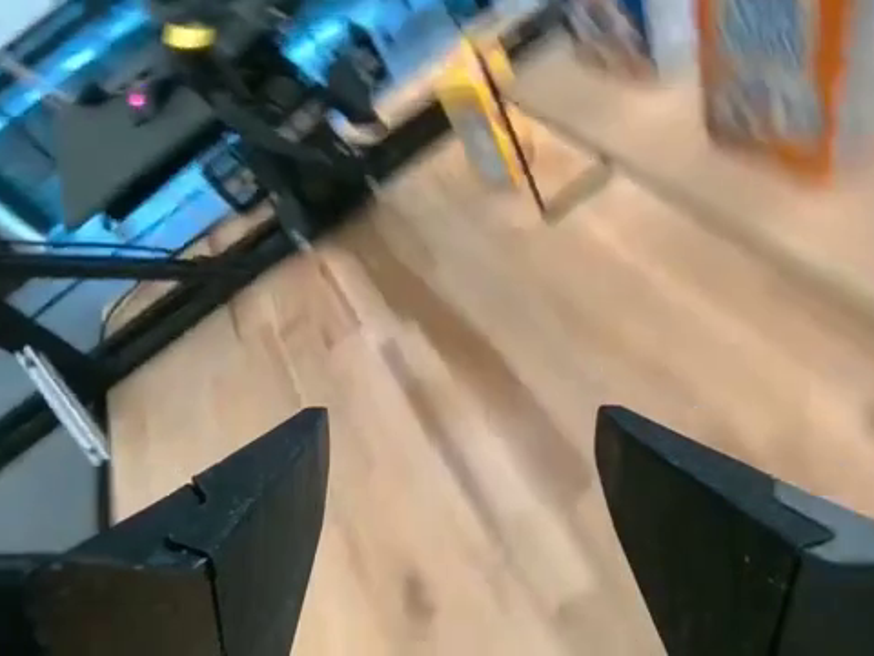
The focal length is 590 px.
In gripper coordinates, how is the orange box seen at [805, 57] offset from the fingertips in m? 0.149 m right, 0.076 m up and 0.167 m forward.
